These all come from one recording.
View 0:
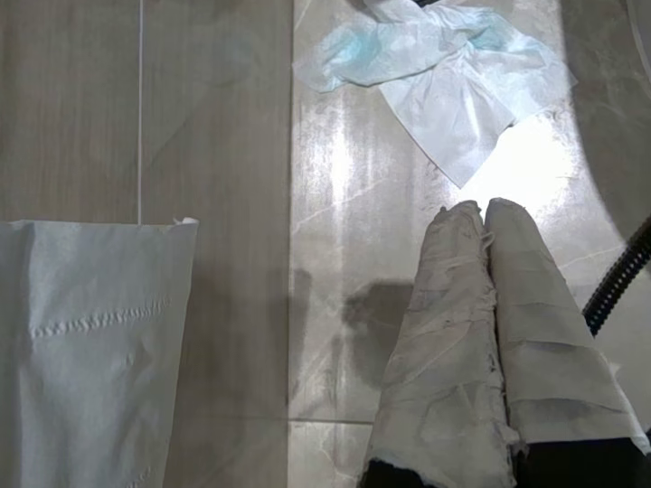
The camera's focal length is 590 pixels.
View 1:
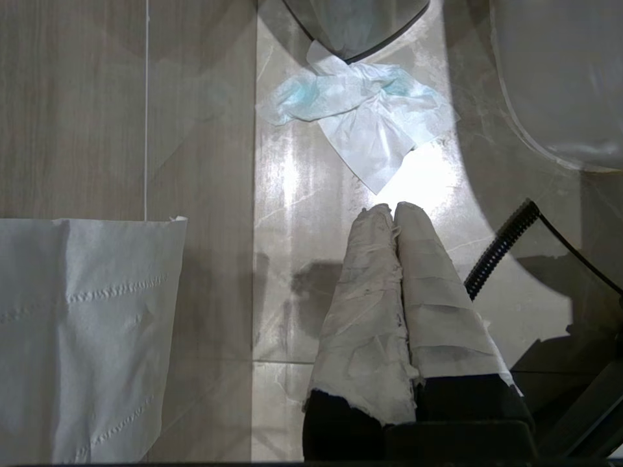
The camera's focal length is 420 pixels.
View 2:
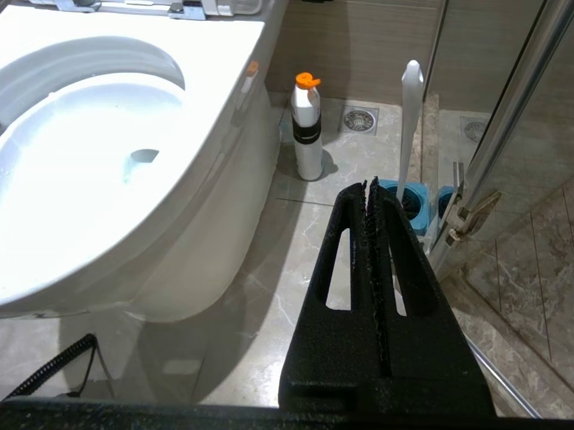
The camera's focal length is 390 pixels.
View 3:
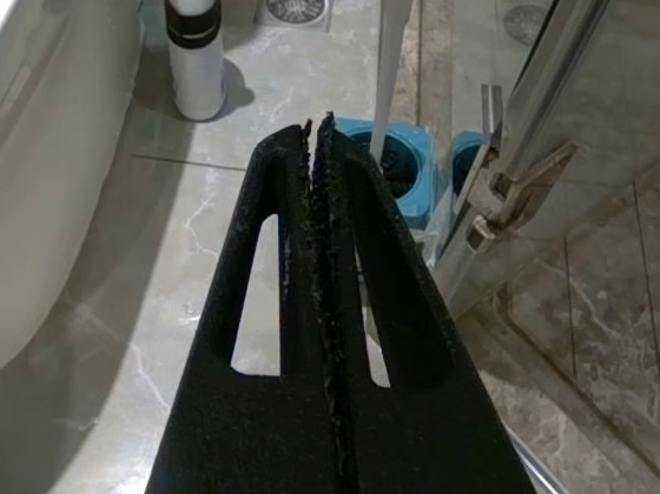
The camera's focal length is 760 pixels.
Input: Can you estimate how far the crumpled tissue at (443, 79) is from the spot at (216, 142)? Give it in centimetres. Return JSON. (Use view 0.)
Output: {"result_cm": 25.6}
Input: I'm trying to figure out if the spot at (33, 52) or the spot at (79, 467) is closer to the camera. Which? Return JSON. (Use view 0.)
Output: {"result": "spot at (79, 467)"}
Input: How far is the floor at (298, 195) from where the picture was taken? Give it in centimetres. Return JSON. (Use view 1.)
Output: {"result_cm": 61.1}
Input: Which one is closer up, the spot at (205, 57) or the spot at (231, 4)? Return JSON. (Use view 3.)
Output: {"result": "spot at (205, 57)"}
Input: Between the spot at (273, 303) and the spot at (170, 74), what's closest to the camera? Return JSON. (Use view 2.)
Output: {"result": "spot at (170, 74)"}
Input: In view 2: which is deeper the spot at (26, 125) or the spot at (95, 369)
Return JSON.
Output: {"result": "spot at (95, 369)"}
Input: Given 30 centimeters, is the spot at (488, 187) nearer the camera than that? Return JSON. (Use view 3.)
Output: {"result": false}
